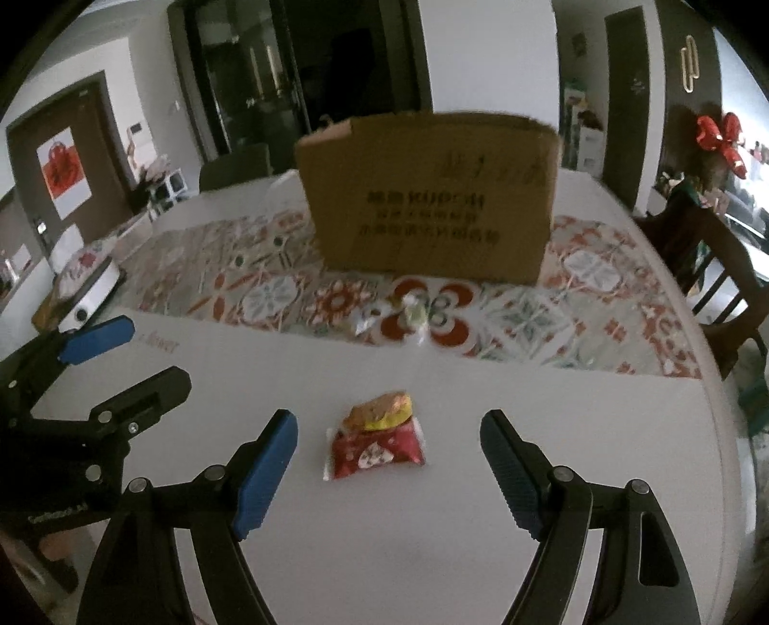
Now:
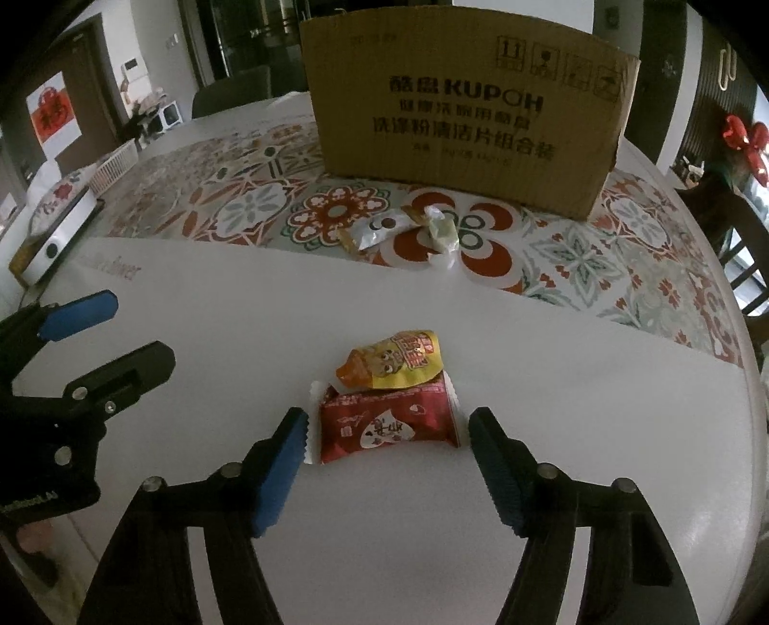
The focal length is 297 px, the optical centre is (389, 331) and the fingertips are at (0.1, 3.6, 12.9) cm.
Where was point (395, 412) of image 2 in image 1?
[379, 443]
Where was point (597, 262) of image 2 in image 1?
[543, 319]
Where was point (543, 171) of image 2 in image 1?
[493, 252]
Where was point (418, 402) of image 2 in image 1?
[393, 436]
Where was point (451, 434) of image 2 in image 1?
[419, 457]
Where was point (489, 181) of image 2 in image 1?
[452, 265]
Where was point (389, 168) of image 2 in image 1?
[374, 262]
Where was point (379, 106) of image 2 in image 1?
[362, 216]
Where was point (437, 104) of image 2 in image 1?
[405, 211]
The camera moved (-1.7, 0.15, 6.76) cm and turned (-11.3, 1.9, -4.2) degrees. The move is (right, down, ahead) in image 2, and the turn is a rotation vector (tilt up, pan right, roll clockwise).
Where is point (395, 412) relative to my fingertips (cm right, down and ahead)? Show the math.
Same point in image 1: (379, 443)
Lens distortion: too large to triangulate
Estimated depth ≈ 10.8 cm
Right of the camera = (x − centre x) × depth / focal length = (395 − 389) × 10.8 / 297 = 0.2 cm
Down from the camera = (y − centre y) × depth / focal length = (412 − 331) × 10.8 / 297 = 2.9 cm
Offset = (right, down, depth) − fingertips = (0.2, 2.9, 10.8) − (0.1, 3.6, 12.9) = (0.1, -0.7, -2.1) cm
Between the fingers? maybe
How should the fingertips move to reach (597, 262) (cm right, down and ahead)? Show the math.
Same point in image 1: (543, 319)
Lens distortion: too large to triangulate
Estimated depth ≈ 16.9 cm
Right of the camera ≈ 14.8 cm
Down from the camera ≈ -4.9 cm
Offset = (right, down, depth) − fingertips = (14.8, -4.9, 16.9) − (0.1, 3.6, 12.9) = (14.7, -8.5, 4.0) cm
Between the fingers? no
